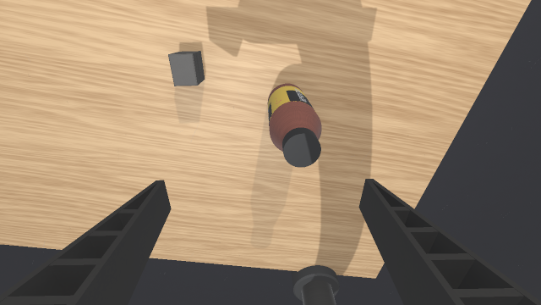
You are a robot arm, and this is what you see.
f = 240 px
From where the picture was taken, the bottle located at (294, 125) is about 7.9 in away.
The estimated depth of the block located at (187, 68) from the camera is 10.1 in.
The 3D distance between the bottle located at (294, 125) and the block located at (187, 68) comes to 5.5 in.
The distance between the lens and the point at (270, 70) is 11.7 in.
Between the point at (505, 5) and the point at (179, 275), the object deeper in the scene is the point at (179, 275).
